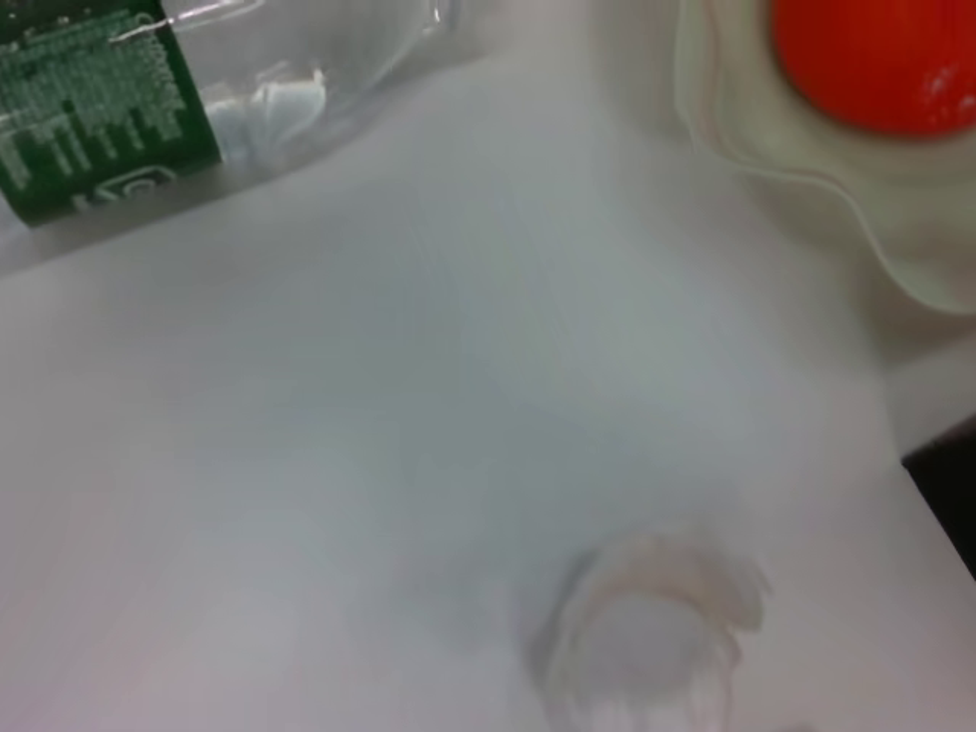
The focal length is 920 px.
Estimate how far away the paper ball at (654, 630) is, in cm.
26.0
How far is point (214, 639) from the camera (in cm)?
24.4
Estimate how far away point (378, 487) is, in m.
0.26
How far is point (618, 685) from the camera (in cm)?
25.1
